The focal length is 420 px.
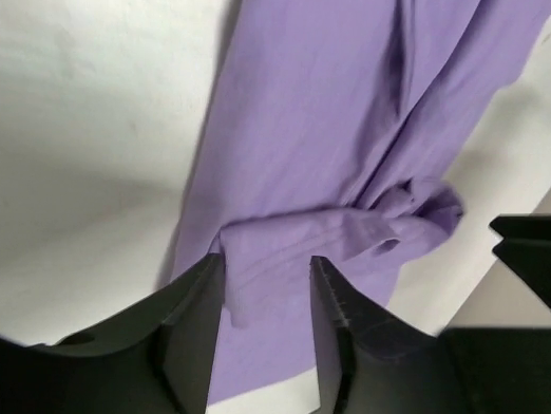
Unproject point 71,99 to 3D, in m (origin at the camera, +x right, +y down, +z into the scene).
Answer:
(-0.064, -0.034, 0.131)

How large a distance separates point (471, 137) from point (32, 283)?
323 millimetres

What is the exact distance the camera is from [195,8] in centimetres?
13.8

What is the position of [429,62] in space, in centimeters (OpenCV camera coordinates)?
(8.1, -7.5, 21.7)

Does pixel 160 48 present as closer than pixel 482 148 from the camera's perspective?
Yes

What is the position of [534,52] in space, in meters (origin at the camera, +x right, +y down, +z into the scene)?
(0.204, -0.122, 0.324)

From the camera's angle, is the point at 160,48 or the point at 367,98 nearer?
the point at 160,48

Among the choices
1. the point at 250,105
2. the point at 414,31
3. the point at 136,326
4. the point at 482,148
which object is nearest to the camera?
the point at 136,326

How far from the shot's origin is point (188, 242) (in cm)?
19.6

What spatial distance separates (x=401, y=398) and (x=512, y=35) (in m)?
0.279

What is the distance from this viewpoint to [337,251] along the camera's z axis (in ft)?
0.840

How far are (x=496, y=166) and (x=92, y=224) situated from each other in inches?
15.58

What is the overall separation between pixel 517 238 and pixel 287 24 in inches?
10.41

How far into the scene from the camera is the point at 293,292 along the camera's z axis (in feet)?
0.852

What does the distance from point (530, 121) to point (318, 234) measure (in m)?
0.299

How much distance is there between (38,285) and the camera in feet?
0.531

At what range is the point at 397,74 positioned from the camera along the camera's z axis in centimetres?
21.7

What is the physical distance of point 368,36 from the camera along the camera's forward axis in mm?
192

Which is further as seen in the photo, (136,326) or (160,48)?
(160,48)

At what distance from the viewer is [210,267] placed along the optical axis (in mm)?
127

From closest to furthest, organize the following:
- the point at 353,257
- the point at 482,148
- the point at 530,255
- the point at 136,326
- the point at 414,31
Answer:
the point at 136,326 → the point at 414,31 → the point at 353,257 → the point at 530,255 → the point at 482,148

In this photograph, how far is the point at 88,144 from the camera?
142 millimetres

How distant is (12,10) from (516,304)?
81.1 cm
